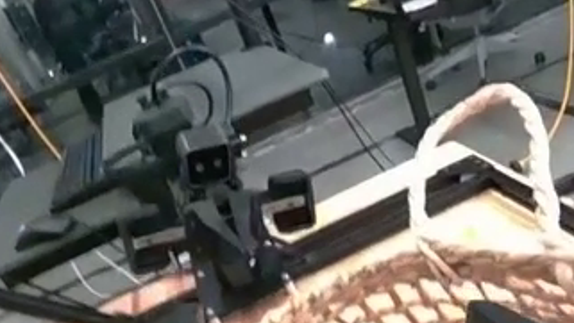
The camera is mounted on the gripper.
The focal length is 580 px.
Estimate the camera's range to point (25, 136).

~12.3 ft

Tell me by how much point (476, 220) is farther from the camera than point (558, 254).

~1.5 ft

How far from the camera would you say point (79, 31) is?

~12.1 ft

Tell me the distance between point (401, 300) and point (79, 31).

~12.0 ft

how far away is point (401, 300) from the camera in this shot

~1.4 ft

